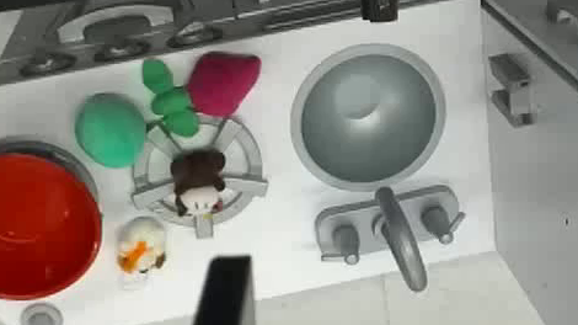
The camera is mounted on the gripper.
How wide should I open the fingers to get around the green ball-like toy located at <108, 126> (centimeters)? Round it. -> 6 centimetres.
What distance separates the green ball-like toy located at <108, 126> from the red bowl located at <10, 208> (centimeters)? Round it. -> 15 centimetres.
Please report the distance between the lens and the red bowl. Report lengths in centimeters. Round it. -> 89 centimetres.
